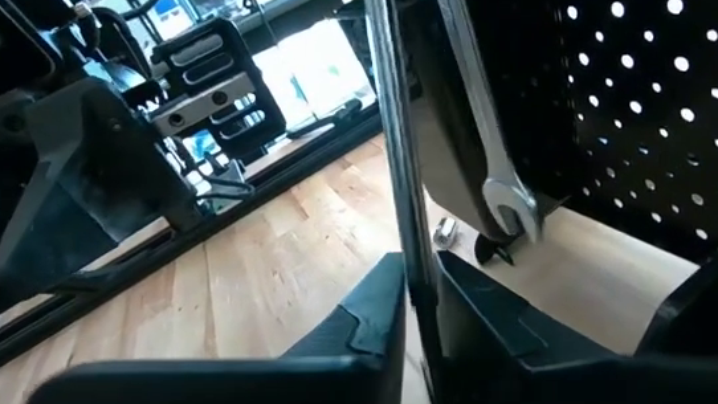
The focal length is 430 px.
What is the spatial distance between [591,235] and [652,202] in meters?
0.073

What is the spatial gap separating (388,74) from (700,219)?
206 millimetres

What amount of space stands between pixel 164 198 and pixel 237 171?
51.2 cm

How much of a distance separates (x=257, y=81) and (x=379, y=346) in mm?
153

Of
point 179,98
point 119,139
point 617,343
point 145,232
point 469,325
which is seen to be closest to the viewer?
point 469,325

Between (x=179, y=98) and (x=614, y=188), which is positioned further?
(x=614, y=188)

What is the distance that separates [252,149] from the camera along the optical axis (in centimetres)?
20.6

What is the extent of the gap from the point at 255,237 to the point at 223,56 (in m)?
0.367

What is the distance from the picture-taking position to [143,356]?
1.405 ft

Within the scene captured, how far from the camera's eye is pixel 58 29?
0.183m

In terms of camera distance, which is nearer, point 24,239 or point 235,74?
point 24,239

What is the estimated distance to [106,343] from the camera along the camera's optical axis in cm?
47.9

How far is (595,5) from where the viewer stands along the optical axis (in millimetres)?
187

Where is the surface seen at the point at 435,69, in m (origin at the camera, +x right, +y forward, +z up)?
(0.032, 0.178, 0.056)

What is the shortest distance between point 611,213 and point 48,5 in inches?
12.25

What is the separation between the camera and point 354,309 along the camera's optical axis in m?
0.074

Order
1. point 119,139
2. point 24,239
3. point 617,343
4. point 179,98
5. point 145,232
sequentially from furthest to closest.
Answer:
1. point 145,232
2. point 617,343
3. point 179,98
4. point 119,139
5. point 24,239

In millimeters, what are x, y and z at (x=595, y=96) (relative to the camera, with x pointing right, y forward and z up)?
(124, 218, 56)

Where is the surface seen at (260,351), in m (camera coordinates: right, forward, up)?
(-0.080, 0.358, -0.123)

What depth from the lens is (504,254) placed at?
0.315 meters

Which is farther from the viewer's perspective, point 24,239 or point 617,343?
point 617,343

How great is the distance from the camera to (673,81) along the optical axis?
0.581 feet

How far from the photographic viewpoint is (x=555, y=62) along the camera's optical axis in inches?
8.62
